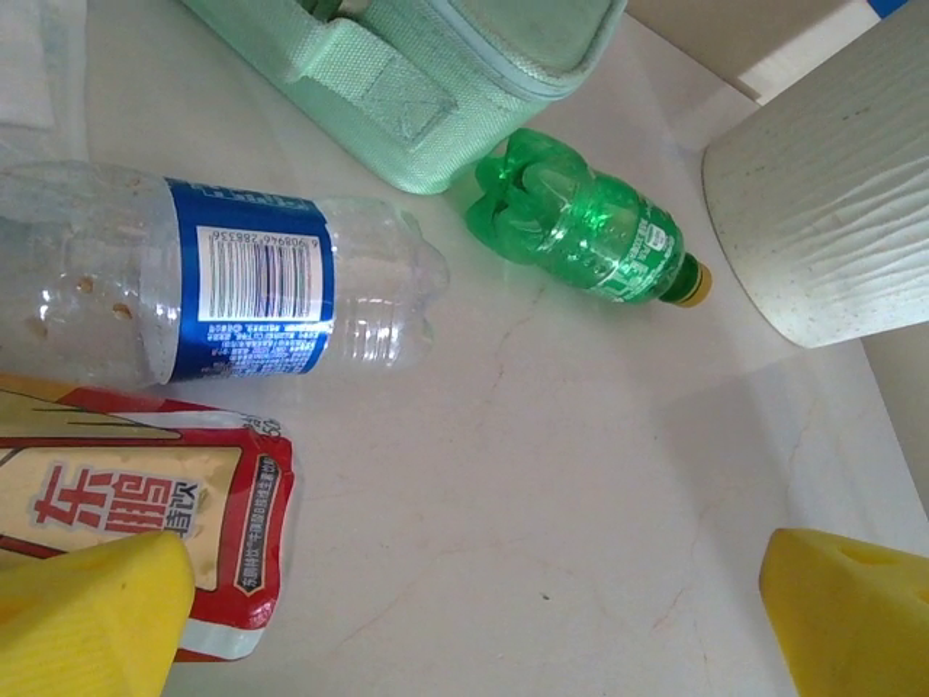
1. The green bottle: lateral and vertical shift needed to align the TCP?
(A) 4.1 centimetres to the left, 1.2 centimetres up
(B) 4.1 centimetres to the right, 1.2 centimetres up
B
2. The red-and-cream packet, left or right of the fingertips, and how much?
(A) 7.7 centimetres to the right
(B) 7.7 centimetres to the left
B
3. How far in the gripper's pointing direction does the red-and-cream packet lie beyond the fingertips?
(A) 2.5 centimetres
(B) 1.2 centimetres
(C) 5.2 centimetres
A
4. What's the depth of the green bottle in this frame?
(A) 26.5 centimetres
(B) 126.3 centimetres
(C) 57.8 centimetres
(D) 12.1 centimetres
A
